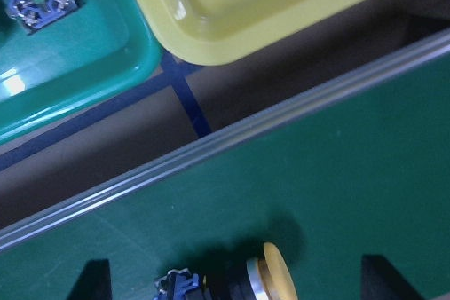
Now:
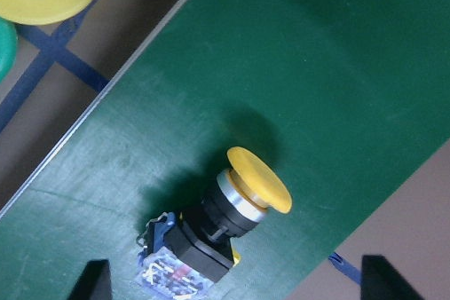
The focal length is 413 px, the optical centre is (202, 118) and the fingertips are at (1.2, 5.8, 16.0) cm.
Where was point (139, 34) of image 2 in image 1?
[248, 96]
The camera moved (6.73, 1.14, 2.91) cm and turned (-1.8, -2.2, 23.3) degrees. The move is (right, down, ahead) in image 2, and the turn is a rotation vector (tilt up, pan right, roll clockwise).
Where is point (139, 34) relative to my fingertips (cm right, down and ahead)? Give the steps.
In image 1: (248, 96)
Lens distortion: small
With the camera's turn undone = (248, 96) rotated by (1.8, 2.2, -23.3) degrees = (249, 63)
Shift in x = 249 - 139 = 110 px
Pixels from centre = 249 - 202 = 47 px
Depth = (focal length * move right - pixels from centre * move ahead) / shift = (413 * 6.73 - 47 * 2.91) / 110 = (2779.49 - 136.77) / 110 = 2642.72 / 110 = 24.0 cm
Right of the camera = (x - centre x) * depth / focal length = (139 - 202) * 24.0 / 413 = -3.7 cm
Down from the camera = (y - centre y) * depth / focal length = (34 - 118) * 24.0 / 413 = -4.9 cm
From the fingertips = (right, down, depth) - fingertips = (-3.7, -4.9, 24.0) - (1.2, 5.8, 16.0) = (-4.9, -10.7, 8.0) cm
Between the fingers? no
